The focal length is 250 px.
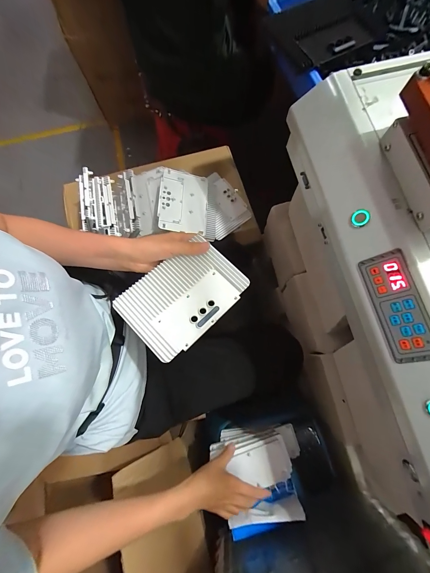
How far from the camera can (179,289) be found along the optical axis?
40.1cm

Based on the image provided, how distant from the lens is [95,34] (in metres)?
0.94

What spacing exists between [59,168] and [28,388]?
1.69 m

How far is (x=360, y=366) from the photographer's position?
21.07 inches

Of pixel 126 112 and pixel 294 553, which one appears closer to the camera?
pixel 294 553

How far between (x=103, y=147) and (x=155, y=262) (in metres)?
1.36

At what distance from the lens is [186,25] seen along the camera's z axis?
79.0cm

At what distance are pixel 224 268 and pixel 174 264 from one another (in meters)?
0.08

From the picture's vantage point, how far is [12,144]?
1.42m

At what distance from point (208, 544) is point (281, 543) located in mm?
250

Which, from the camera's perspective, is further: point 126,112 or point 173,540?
point 126,112

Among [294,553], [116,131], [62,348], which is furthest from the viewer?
[116,131]

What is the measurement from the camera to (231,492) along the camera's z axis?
44.4 centimetres

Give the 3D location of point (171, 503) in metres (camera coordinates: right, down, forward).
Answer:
(-0.068, 0.343, 0.392)

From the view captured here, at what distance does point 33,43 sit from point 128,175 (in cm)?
136.2

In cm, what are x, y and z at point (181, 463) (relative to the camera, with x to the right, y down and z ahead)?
(-8.5, 45.0, 63.2)

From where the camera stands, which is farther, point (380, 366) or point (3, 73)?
point (3, 73)

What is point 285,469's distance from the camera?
0.51m

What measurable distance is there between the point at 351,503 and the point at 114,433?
510 millimetres

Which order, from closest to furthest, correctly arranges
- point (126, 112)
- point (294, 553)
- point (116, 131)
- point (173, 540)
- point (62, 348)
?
1. point (62, 348)
2. point (294, 553)
3. point (173, 540)
4. point (126, 112)
5. point (116, 131)

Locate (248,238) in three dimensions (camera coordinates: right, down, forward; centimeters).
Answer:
(10.5, -15.2, 78.1)

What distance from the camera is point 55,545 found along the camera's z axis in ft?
1.05

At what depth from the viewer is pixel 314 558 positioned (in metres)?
0.44
